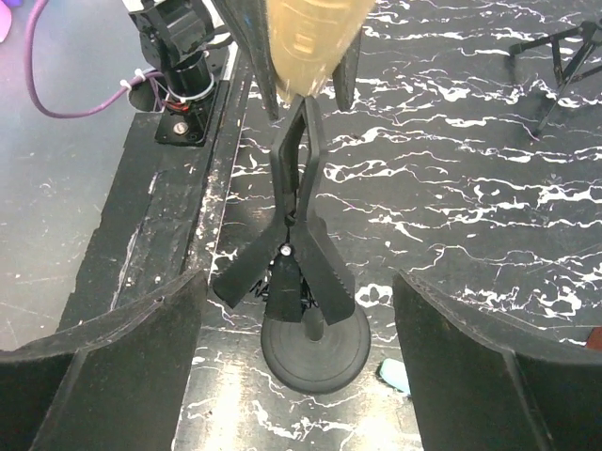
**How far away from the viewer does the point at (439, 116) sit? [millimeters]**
498 millimeters

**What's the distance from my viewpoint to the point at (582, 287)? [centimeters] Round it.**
38 centimeters

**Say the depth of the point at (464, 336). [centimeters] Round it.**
8 centimeters

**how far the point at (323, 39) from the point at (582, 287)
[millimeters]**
408 millimeters

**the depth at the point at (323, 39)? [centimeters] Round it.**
12 centimeters

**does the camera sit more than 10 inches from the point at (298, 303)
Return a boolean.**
false

